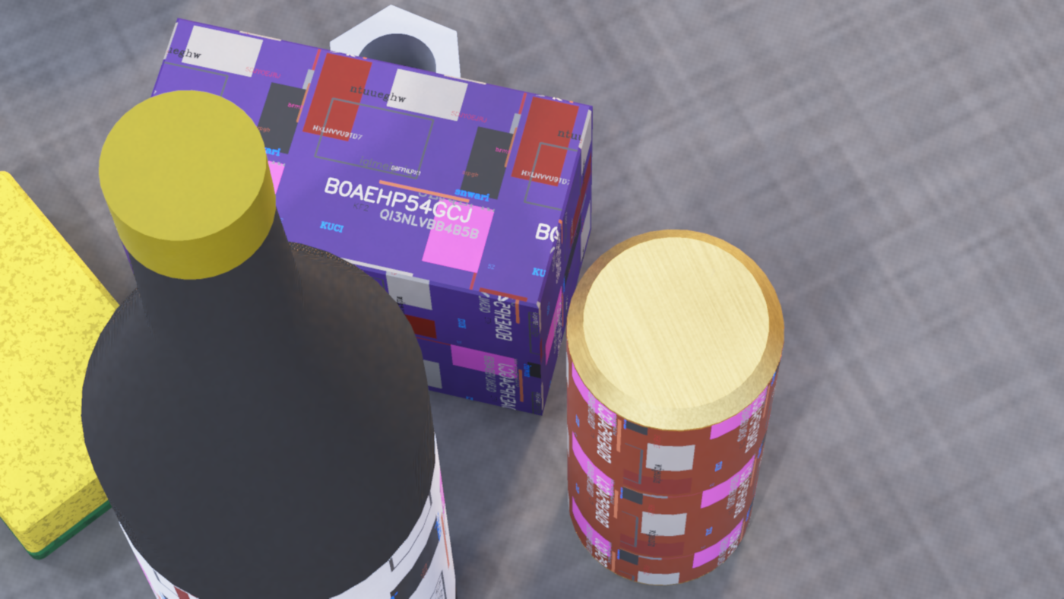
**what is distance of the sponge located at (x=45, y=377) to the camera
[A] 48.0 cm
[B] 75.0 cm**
B

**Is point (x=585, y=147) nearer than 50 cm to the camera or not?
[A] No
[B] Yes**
A

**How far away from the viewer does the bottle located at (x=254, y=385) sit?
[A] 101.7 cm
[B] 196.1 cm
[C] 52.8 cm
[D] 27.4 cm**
C

